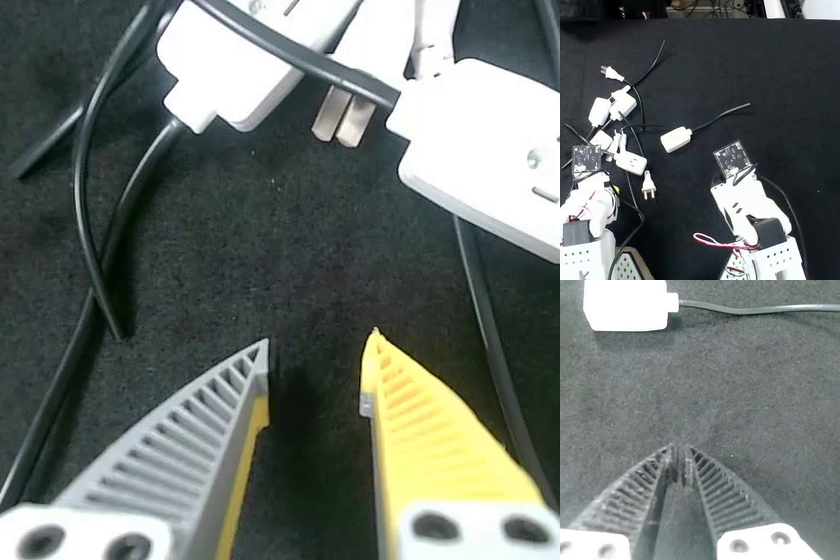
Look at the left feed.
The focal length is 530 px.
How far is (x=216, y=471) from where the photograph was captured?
8.7 centimetres

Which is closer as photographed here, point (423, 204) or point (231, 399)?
point (231, 399)

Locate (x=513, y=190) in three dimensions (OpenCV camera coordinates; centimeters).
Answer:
(5.1, -1.9, 11.4)

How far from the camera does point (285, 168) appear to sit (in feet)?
0.469

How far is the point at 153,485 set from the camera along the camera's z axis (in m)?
0.084

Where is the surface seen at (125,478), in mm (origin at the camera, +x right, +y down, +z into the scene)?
(-24, 31, 85)

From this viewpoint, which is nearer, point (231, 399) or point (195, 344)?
point (231, 399)

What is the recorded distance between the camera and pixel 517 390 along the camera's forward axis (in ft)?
0.439

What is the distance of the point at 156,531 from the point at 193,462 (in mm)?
18

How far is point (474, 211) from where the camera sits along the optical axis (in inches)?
4.63

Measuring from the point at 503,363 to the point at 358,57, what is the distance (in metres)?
0.084

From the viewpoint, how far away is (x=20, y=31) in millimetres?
152

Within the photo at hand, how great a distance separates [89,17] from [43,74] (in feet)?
0.067

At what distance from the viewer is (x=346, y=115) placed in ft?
0.434

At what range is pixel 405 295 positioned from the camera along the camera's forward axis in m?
0.138

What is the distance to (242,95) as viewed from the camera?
0.423ft

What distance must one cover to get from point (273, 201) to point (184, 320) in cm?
4.0

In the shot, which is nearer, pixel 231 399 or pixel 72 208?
pixel 231 399

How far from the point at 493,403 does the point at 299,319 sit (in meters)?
0.054

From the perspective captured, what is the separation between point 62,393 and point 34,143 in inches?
2.72

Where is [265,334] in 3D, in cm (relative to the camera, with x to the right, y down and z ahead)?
(-0.4, 1.4, 14.0)
